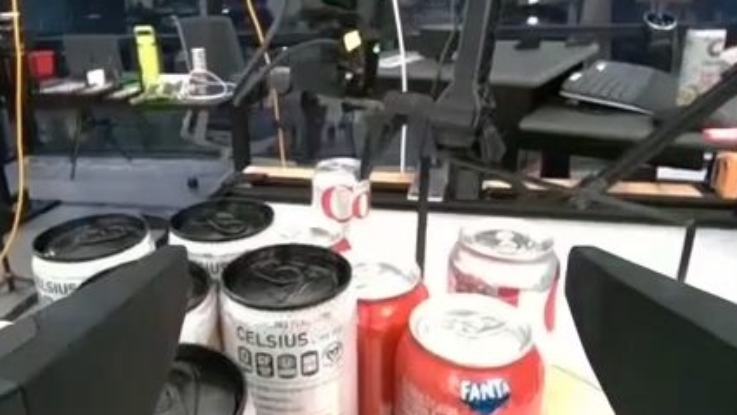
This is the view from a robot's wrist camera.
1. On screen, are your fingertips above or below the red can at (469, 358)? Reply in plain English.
The fingertips appear above the red can at (469, 358) in the image.
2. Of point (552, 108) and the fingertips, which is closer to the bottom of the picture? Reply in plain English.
The fingertips are closer to the bottom edge than point (552, 108).
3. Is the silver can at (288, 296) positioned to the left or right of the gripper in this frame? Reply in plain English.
The answer is left.
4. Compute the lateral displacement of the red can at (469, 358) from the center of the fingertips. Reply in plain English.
5.0 cm to the right or so.
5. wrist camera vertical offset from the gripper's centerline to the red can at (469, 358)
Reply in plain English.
Just 9.7 cm down.
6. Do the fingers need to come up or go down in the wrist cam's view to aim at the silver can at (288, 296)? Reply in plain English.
The gripper should go down.
